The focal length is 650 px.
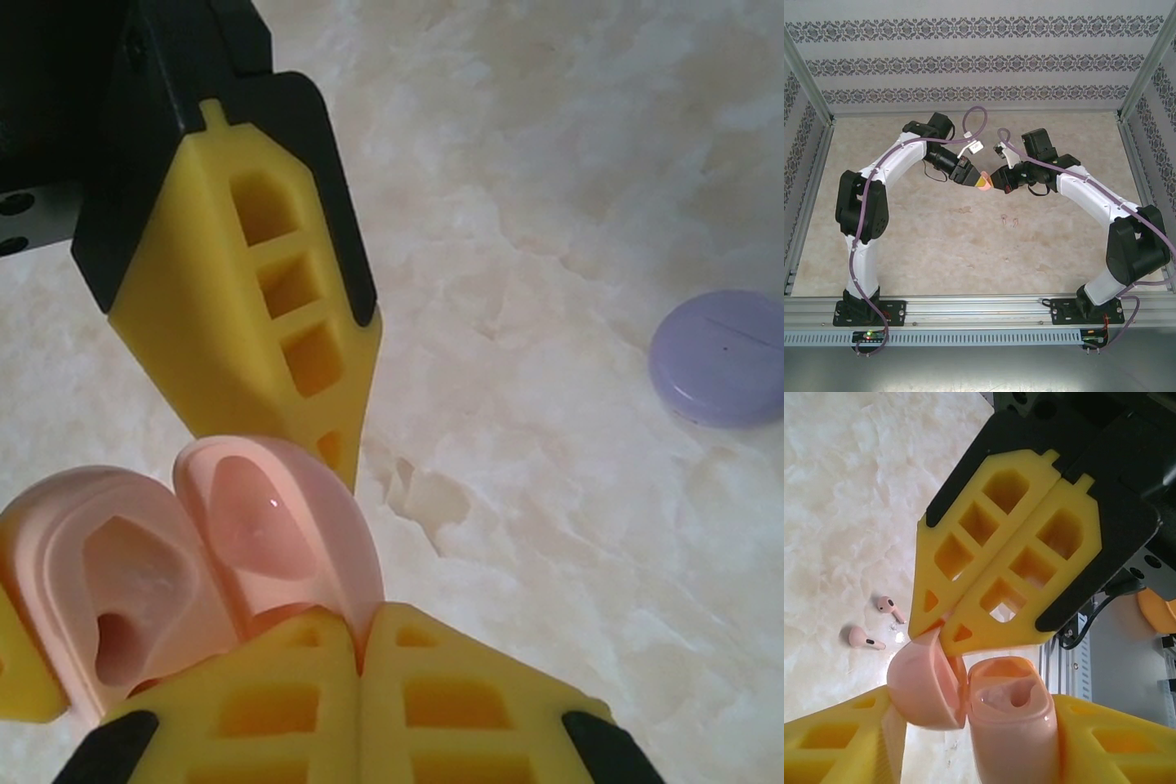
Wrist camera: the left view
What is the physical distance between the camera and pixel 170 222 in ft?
0.311

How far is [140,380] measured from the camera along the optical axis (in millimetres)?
367

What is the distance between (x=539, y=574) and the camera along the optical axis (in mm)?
244

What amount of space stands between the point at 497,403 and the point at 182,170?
20.2 cm

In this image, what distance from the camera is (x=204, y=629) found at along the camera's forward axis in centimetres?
8.6

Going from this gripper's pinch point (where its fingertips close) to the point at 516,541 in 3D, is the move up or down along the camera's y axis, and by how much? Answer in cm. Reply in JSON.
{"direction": "down", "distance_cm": 2.2}

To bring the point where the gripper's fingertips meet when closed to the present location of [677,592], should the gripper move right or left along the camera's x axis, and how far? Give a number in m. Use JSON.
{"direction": "right", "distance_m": 0.102}

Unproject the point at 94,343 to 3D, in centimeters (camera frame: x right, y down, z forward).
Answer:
(-18.8, -3.0, 39.5)

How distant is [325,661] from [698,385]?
19.2 cm

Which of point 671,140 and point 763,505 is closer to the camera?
point 763,505

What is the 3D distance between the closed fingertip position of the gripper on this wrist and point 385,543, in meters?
0.182

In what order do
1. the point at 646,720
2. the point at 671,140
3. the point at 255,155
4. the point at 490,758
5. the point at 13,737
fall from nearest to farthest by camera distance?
1. the point at 490,758
2. the point at 255,155
3. the point at 646,720
4. the point at 671,140
5. the point at 13,737

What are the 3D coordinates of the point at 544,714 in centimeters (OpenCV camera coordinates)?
(1.5, 3.2, 6.3)

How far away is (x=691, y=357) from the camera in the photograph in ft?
0.746

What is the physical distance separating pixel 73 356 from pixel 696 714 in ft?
1.243

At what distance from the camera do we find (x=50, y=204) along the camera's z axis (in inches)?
4.56

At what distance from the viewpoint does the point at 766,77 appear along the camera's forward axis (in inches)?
10.52

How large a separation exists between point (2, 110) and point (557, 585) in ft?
0.726

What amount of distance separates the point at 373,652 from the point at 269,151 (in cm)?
7.0

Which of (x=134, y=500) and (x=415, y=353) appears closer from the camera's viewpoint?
(x=134, y=500)

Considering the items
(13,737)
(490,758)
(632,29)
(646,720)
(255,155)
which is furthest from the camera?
(13,737)

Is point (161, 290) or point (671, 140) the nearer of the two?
point (161, 290)

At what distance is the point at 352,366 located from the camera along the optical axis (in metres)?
0.102

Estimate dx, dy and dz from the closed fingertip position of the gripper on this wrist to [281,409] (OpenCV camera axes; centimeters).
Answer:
(-1.2, -3.4, 0.1)

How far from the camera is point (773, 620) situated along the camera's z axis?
211mm

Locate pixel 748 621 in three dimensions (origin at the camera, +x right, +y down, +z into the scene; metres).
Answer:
(0.116, 0.075, 0.213)

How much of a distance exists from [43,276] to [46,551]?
43.8 centimetres
